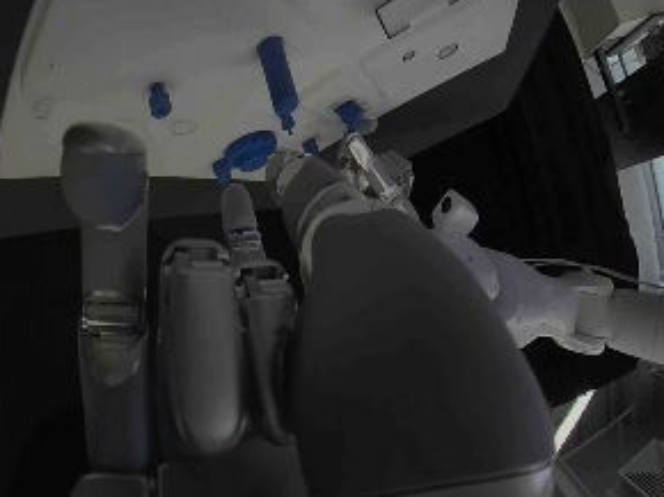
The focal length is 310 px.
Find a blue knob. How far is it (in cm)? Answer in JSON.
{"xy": [250, 154], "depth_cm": 32.4}
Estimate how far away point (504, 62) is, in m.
0.36
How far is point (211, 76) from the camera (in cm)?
18.1
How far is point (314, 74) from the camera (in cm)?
25.3
